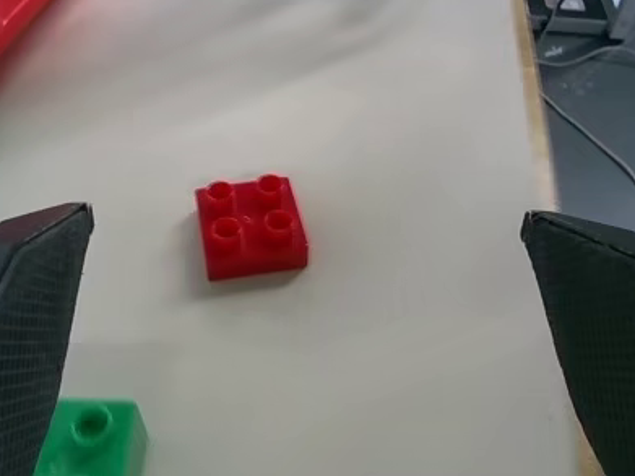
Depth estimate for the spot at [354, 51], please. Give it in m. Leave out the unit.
0.272
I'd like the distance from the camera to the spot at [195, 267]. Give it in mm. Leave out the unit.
197
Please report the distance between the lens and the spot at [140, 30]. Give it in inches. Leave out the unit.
11.1
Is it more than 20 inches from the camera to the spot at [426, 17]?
No.
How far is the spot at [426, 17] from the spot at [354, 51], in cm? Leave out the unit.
4.3
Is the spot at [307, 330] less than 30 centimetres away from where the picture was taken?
Yes.
